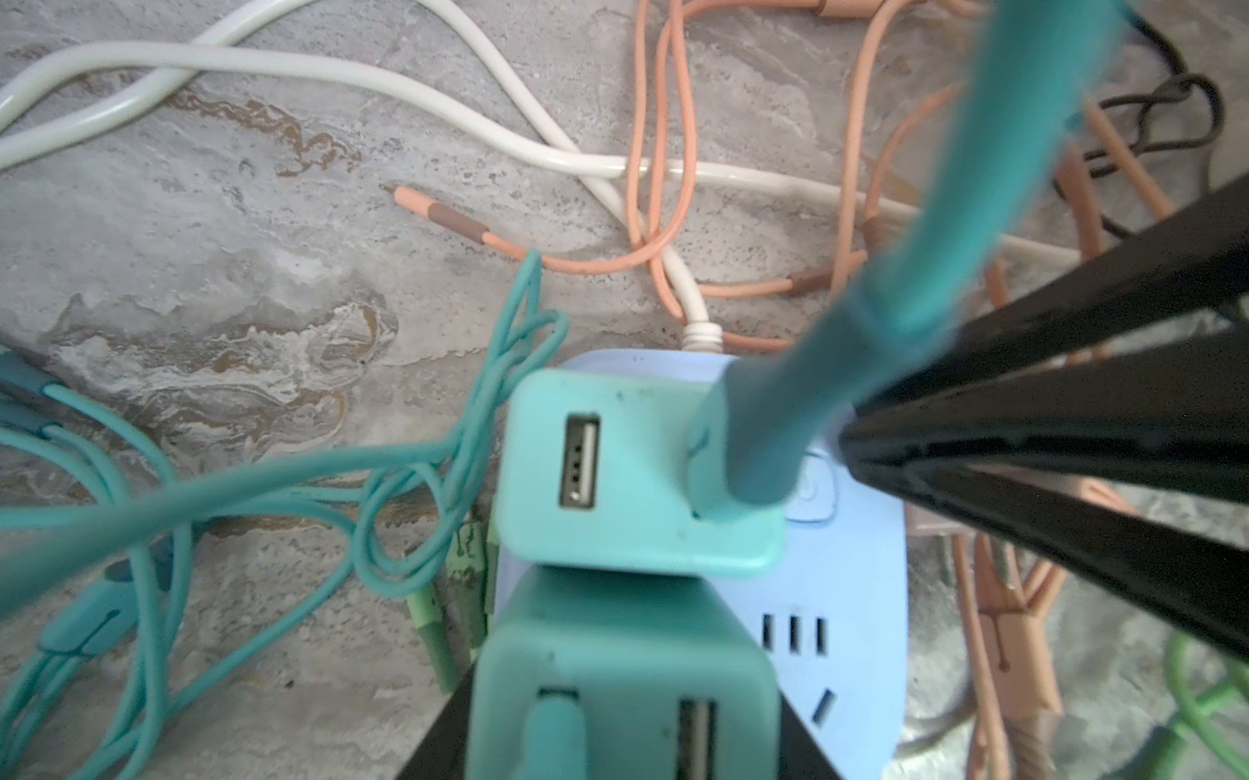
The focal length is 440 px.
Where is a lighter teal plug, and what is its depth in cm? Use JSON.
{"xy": [635, 648], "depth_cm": 5.7}
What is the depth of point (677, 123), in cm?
15.4
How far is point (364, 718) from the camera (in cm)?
12.4
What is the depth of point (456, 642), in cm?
12.7
